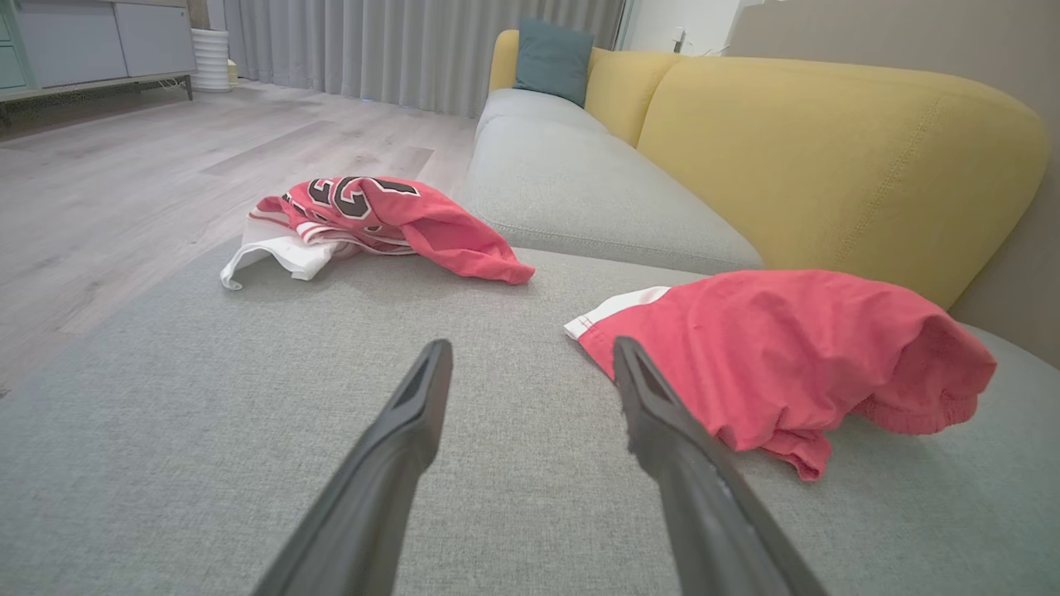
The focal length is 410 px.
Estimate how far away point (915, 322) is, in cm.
21.0
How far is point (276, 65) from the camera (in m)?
3.183
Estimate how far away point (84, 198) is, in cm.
112.9
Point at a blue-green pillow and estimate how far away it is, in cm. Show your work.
Position in the image: (553, 52)
Endpoints: (517, 57), (587, 67)
Apparent size = sqrt((587 - 517)^2 + (67 - 57)^2) = 71 px
Real size: about 44.0 cm
Depth = focal length * real size / apparent size = 410 * 44.0 / 71 = 254.1 cm
